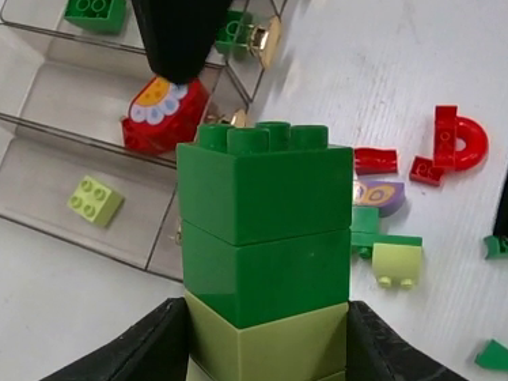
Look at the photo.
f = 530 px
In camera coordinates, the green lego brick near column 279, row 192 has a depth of 114 mm.
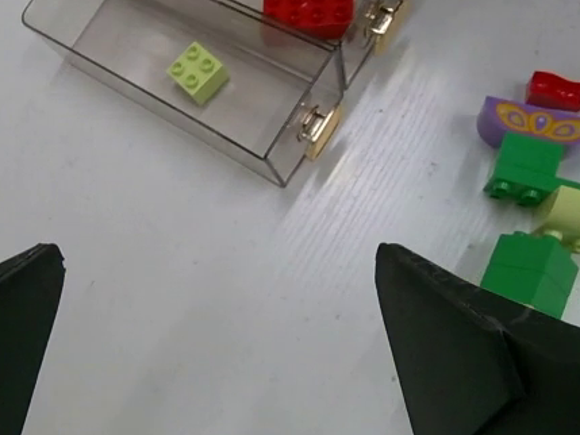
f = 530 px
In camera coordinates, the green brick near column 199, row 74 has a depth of 379 mm.
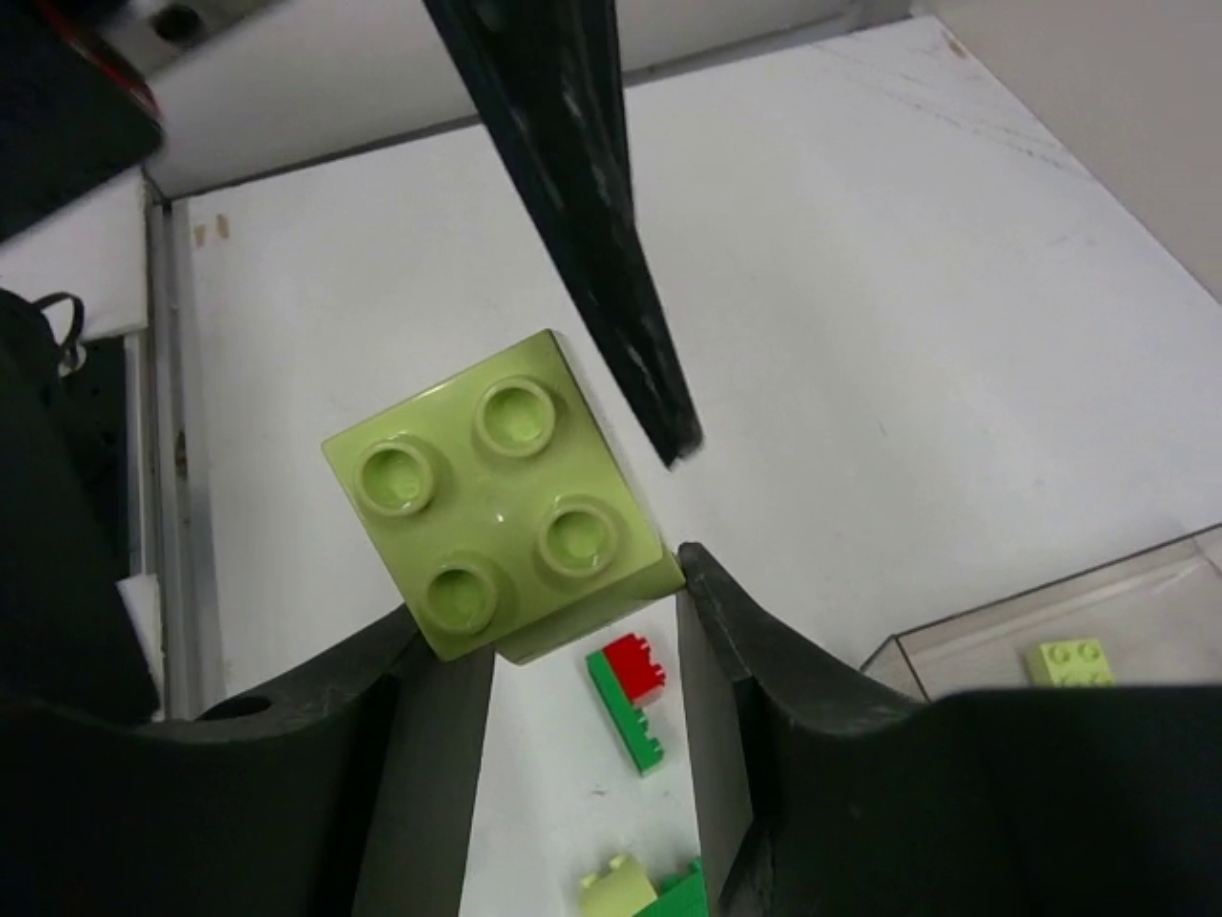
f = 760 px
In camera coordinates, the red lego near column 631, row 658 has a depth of 388 mm.
